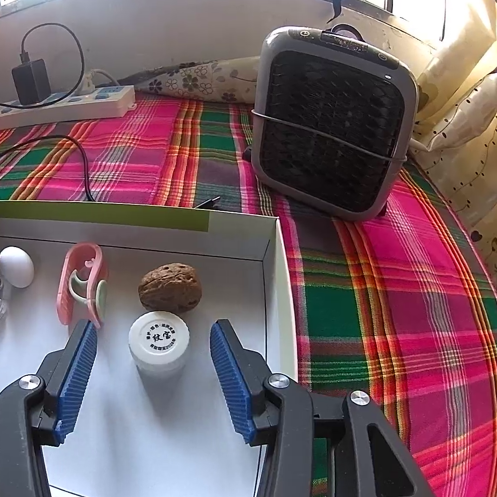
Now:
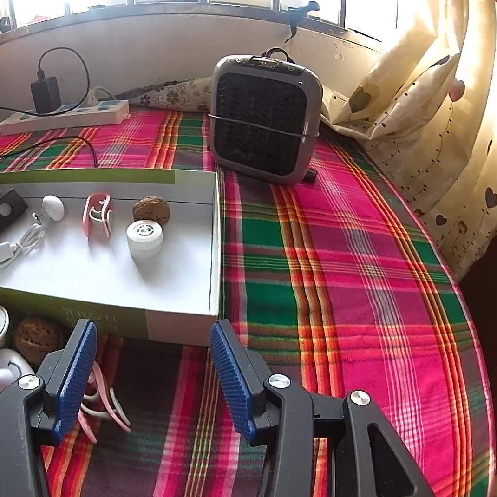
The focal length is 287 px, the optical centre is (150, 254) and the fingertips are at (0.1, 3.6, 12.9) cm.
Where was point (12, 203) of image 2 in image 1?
out of view
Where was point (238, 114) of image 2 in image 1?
[300, 116]
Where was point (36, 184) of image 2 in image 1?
[0, 220]
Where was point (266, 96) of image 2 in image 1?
[344, 93]
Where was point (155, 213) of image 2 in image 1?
[178, 299]
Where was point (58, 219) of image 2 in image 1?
[24, 285]
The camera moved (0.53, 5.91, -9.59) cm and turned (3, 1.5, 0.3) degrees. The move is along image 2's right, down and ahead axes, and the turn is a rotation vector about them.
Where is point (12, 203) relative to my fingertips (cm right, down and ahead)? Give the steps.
Same point in image 1: out of view, so can't triangulate
Depth ≈ 25.2 cm
Right of the camera ≈ -13.4 cm
Down from the camera ≈ -5.0 cm
Offset = (right, down, depth) - fingertips = (-13.4, -5.0, 25.2) - (0.1, 3.6, 12.9) = (-13.5, -8.6, 12.3) cm
Between the fingers? no
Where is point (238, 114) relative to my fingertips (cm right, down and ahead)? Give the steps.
Same point in image 1: (300, 116)
Lens distortion: too large to triangulate
Depth ≈ 25.7 cm
Right of the camera ≈ 9.0 cm
Down from the camera ≈ -14.2 cm
Offset = (right, down, depth) - fingertips = (9.0, -14.2, 25.7) - (0.1, 3.6, 12.9) = (8.9, -17.8, 12.8) cm
Between the fingers? no
